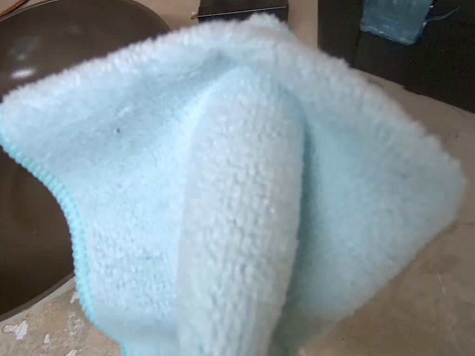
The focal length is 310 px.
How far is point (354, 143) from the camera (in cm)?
6.5
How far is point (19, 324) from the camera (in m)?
0.272
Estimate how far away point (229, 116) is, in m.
0.069
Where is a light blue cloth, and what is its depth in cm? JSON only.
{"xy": [249, 186], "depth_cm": 6.6}
